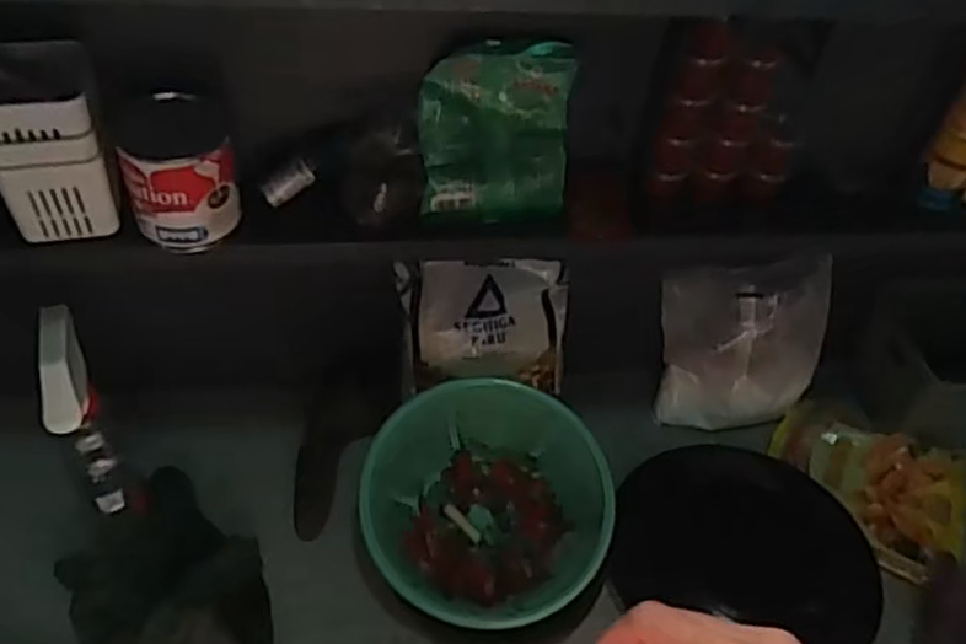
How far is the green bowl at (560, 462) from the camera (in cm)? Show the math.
Opposite edges: (358, 504), (615, 504)
Actual size ~ 20.9 cm
Size in the image = 615 - 358 = 257 px
Focal length ~ 840 px
Distance = focal length * actual size / size in the image = 840 * 20.9 / 257 = 68.3 cm
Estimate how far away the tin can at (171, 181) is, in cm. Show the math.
Opposite edges: (180, 91), (180, 252)
Actual size ~ 10.9 cm
Size in the image = 252 - 91 = 161 px
Distance = focal length * actual size / size in the image = 840 * 10.9 / 161 = 56.9 cm
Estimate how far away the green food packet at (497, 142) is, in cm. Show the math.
Opposite edges: (497, 39), (497, 223)
Actual size ~ 13.6 cm
Size in the image = 223 - 39 = 184 px
Distance = focal length * actual size / size in the image = 840 * 13.6 / 184 = 62.1 cm
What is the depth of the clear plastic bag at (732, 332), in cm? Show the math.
Opposite edges: (660, 322), (827, 322)
Actual size ~ 15.5 cm
Size in the image = 827 - 660 = 167 px
Distance = focal length * actual size / size in the image = 840 * 15.5 / 167 = 78.0 cm
